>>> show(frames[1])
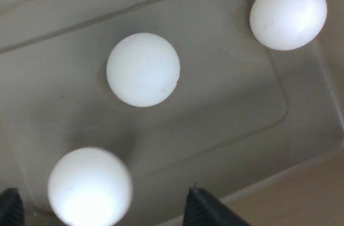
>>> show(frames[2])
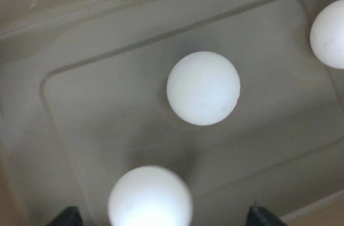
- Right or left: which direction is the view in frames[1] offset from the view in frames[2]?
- Right
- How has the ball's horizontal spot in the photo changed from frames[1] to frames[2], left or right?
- Right
